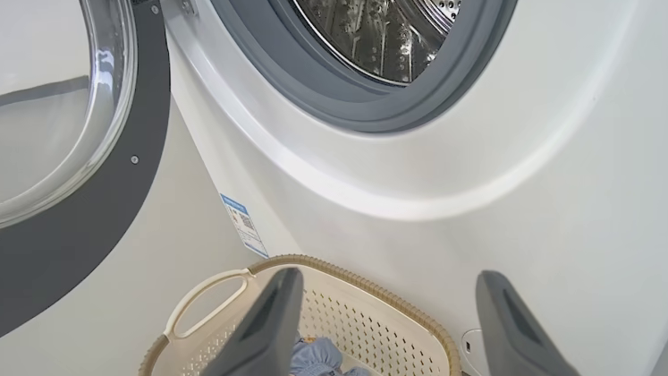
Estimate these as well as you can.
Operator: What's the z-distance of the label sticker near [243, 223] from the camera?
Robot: 65.0 cm
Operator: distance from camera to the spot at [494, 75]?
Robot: 26.3 cm
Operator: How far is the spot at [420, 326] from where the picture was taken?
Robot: 39.9 cm
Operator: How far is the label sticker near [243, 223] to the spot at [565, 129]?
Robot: 49.8 cm
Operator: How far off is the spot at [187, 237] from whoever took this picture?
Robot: 77.8 cm
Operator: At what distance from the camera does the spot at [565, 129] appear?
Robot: 23.1 cm
